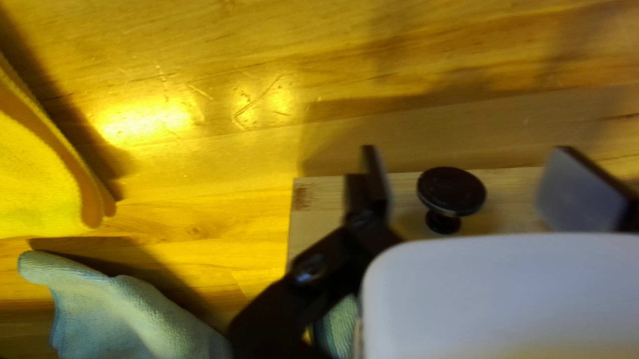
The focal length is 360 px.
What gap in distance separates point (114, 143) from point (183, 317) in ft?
0.588

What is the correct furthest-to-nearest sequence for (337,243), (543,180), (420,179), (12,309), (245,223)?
(12,309), (245,223), (420,179), (543,180), (337,243)

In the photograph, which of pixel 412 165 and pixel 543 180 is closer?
pixel 543 180

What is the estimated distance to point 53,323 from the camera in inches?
13.17

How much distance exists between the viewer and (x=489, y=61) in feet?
0.554

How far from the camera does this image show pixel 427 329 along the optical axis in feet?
0.201

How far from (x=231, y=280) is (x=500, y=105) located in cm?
24.4

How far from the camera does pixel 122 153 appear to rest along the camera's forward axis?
0.210 meters

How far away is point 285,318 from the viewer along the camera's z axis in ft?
0.281

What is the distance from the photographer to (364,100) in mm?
184

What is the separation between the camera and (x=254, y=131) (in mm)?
198

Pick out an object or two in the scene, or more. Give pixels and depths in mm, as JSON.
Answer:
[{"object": "yellow towel", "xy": [35, 179], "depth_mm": 198}]

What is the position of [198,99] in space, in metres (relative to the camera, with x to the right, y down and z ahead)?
(-0.061, -0.038, 0.184)

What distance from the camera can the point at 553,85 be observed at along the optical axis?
0.177 m

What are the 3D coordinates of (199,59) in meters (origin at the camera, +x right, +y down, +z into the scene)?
(-0.056, -0.054, 0.170)

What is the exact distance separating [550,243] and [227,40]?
0.149 meters

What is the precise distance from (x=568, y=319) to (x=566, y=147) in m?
0.102

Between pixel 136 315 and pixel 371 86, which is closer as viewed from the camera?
pixel 371 86
